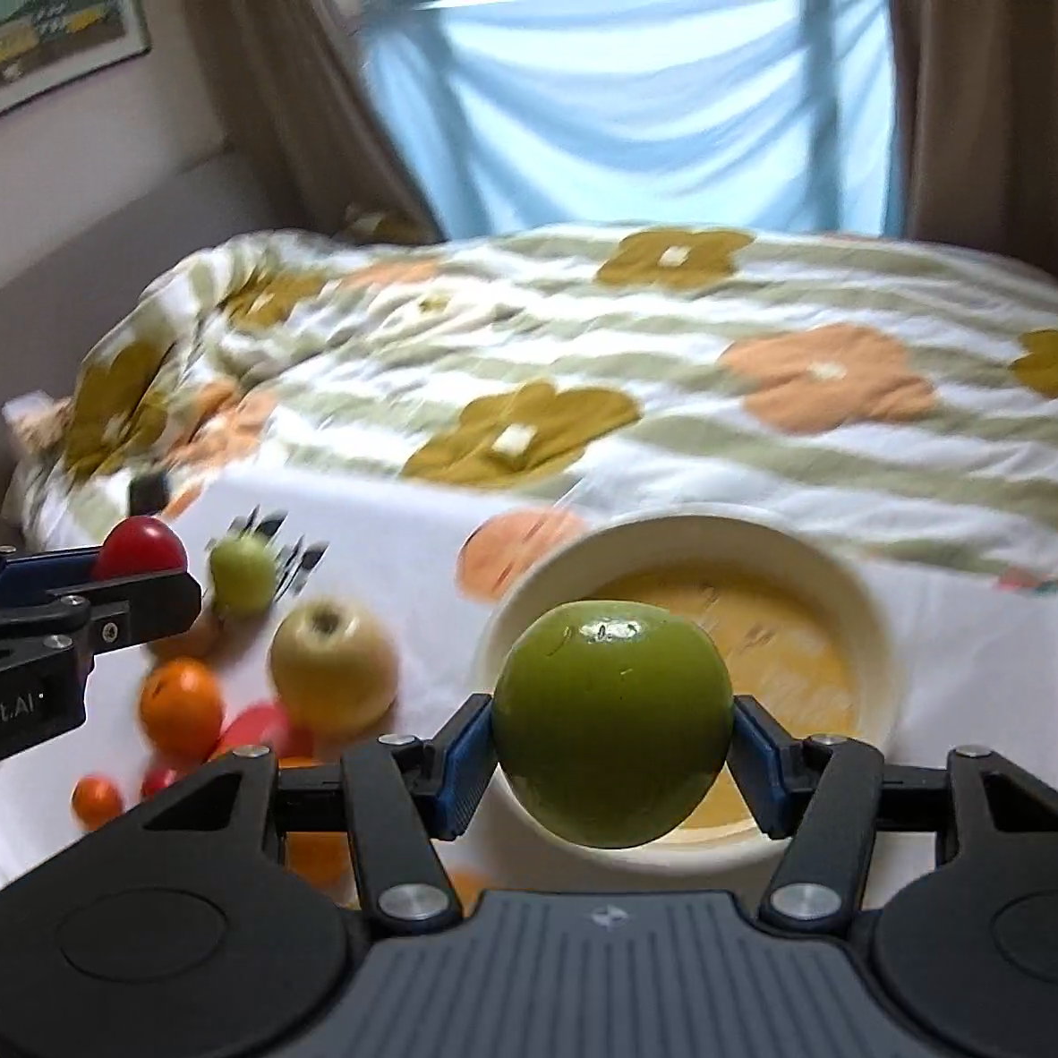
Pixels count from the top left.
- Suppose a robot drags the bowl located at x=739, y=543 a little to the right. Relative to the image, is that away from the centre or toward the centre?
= away from the centre
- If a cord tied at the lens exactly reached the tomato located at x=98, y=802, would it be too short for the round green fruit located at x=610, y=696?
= no
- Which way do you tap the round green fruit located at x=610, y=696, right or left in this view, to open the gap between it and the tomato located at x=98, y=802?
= right
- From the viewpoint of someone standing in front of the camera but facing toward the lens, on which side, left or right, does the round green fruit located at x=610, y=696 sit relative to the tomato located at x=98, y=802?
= left
